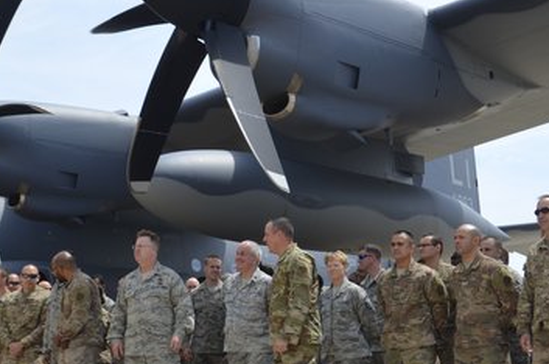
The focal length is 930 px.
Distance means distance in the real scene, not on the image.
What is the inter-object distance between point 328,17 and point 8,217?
6.39 m

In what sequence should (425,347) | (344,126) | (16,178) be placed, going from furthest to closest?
(16,178)
(344,126)
(425,347)

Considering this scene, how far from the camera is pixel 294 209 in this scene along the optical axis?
33.6 feet

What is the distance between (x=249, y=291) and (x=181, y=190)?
12.1 feet

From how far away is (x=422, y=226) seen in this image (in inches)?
431

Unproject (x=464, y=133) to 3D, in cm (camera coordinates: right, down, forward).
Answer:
(252, -66, 1265)

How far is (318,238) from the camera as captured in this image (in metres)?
10.5

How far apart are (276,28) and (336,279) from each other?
2.74m

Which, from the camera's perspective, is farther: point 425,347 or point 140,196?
point 140,196

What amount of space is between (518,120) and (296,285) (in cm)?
708

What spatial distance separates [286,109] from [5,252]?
5781 millimetres

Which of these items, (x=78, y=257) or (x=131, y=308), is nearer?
(x=131, y=308)

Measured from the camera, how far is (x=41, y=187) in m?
11.9

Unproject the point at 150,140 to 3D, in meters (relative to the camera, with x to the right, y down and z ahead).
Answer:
(-1.31, -0.44, 9.80)

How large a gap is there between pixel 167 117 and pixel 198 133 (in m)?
3.02

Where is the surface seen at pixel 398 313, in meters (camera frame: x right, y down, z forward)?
(0.84, 0.89, 6.43)

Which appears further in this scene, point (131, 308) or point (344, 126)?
point (344, 126)

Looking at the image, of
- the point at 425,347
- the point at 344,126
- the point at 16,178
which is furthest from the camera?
the point at 16,178

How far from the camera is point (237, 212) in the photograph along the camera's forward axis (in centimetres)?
1023

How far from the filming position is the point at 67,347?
271 inches

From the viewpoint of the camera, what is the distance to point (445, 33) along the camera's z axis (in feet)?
32.1

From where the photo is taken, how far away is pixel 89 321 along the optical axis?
6873mm

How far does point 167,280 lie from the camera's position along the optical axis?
6.57 meters
